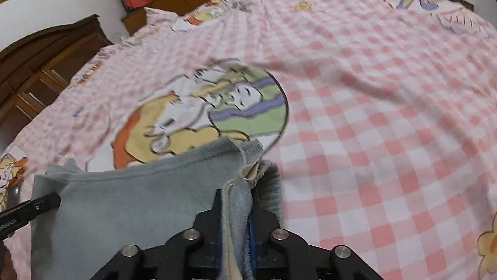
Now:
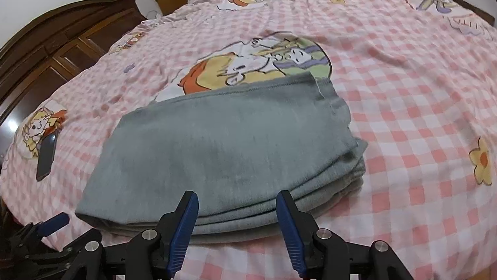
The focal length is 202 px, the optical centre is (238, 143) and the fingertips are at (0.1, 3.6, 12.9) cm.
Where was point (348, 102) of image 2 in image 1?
[308, 180]
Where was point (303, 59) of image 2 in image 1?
[250, 101]
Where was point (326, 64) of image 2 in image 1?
[281, 107]
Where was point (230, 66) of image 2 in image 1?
[159, 120]
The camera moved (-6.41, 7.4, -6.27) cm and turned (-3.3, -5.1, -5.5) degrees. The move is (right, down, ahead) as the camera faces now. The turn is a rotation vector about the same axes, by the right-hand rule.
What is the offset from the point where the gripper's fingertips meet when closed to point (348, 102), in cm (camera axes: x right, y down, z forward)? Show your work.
Match in image 1: (308, 180)
Lens distortion: too large to triangulate
Depth ~ 20.9 cm
Right of the camera ~ 12.9 cm
Down from the camera ~ -4.8 cm
From the fingertips = (right, down, depth) - fingertips = (12.9, -4.8, 20.9) - (0.1, 3.6, 12.9) = (12.8, -8.4, 8.0) cm
Between the fingers? no
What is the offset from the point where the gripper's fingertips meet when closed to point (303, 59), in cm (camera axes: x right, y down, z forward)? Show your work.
Match in image 1: (250, 101)
Lens distortion: too large to triangulate
Depth ~ 29.3 cm
Right of the camera ~ 10.5 cm
Down from the camera ~ -13.5 cm
From the fingertips = (right, down, depth) - fingertips = (10.5, -13.5, 29.3) - (0.1, 3.6, 12.9) = (10.4, -17.1, 16.4) cm
Between the fingers? no
